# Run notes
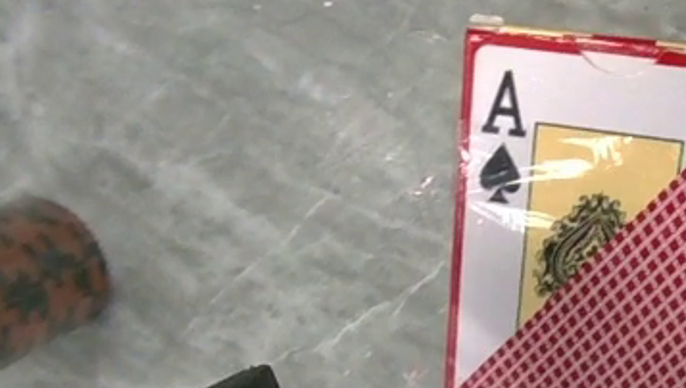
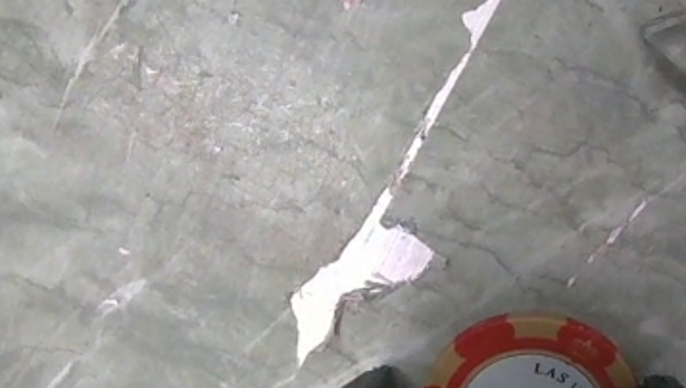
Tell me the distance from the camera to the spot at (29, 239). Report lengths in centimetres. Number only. 16.0
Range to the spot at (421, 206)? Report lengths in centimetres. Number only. 14.1
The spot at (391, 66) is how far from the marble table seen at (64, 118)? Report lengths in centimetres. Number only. 5.4
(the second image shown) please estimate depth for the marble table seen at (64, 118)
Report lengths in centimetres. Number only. 15.1
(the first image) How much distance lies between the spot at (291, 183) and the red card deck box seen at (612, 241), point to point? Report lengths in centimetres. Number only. 8.8
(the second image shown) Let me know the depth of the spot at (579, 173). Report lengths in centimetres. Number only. 13.2
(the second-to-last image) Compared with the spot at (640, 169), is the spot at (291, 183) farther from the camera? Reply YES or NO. YES.
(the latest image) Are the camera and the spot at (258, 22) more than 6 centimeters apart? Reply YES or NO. YES.
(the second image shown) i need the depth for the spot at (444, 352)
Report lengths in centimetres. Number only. 14.5
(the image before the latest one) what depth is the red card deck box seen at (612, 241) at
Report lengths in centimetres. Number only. 17.1
